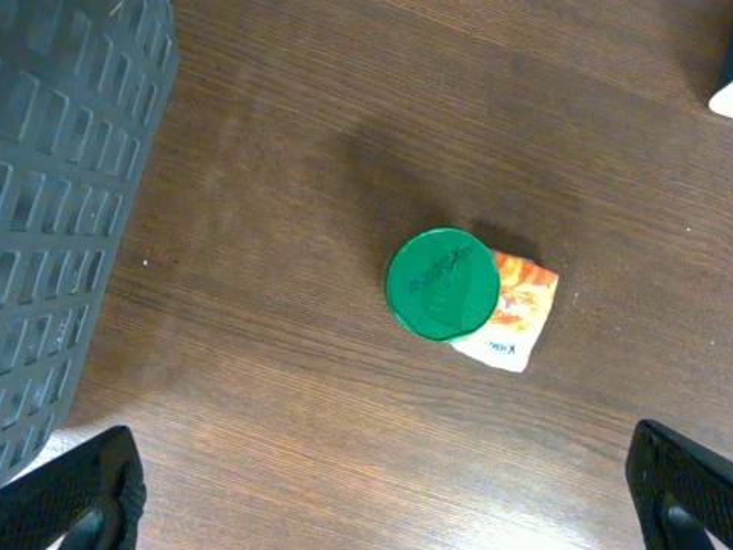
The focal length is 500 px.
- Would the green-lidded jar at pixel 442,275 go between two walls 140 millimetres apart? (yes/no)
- Yes
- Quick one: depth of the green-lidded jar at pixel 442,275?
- 286 millimetres
